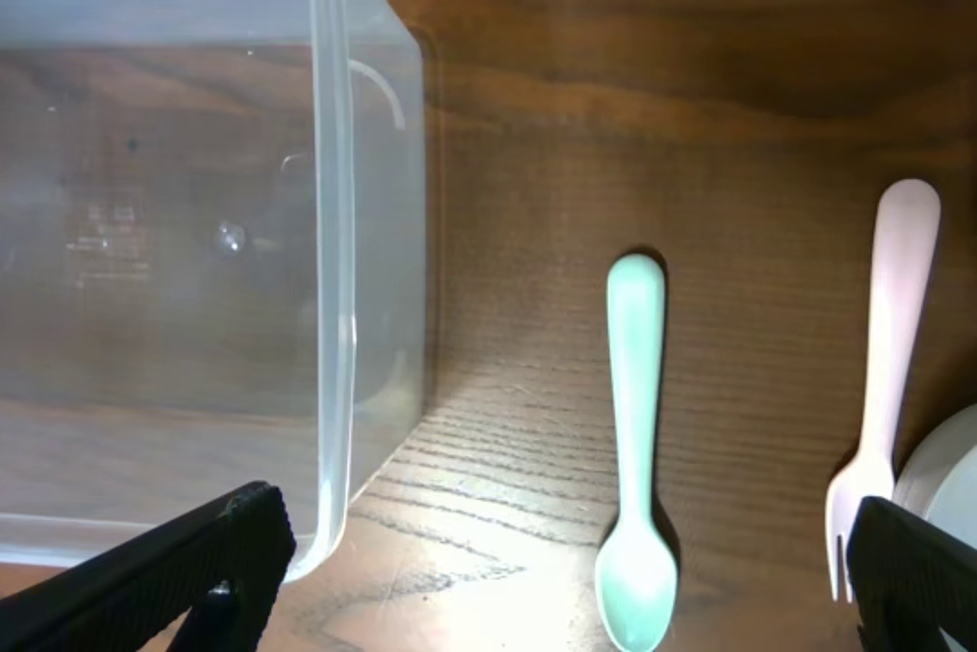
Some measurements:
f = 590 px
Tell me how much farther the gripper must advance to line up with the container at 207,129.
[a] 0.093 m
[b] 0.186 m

[b]

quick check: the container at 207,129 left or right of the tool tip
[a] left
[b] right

[a]

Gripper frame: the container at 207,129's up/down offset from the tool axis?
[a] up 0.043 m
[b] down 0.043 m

[a]

